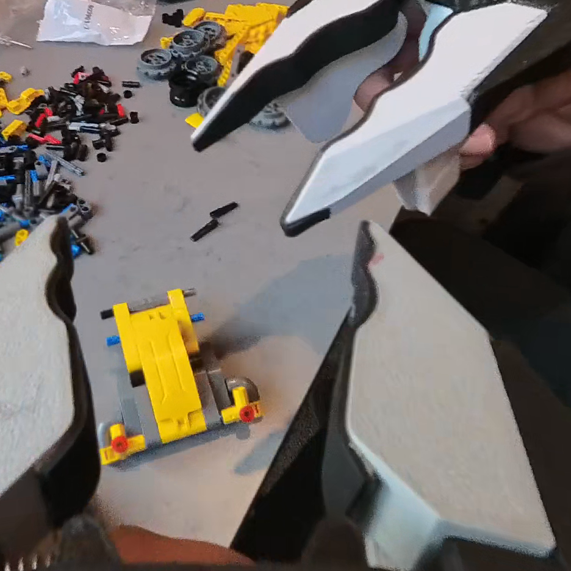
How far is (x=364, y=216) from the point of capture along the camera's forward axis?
0.370m

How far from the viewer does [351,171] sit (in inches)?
6.15

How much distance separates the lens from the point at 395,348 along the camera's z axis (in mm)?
91

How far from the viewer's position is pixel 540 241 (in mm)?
806

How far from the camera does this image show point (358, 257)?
125 mm

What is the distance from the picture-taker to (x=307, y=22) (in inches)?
7.51

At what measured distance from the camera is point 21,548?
63mm

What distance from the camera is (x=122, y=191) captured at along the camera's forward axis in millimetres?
359

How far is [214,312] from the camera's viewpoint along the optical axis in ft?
1.015
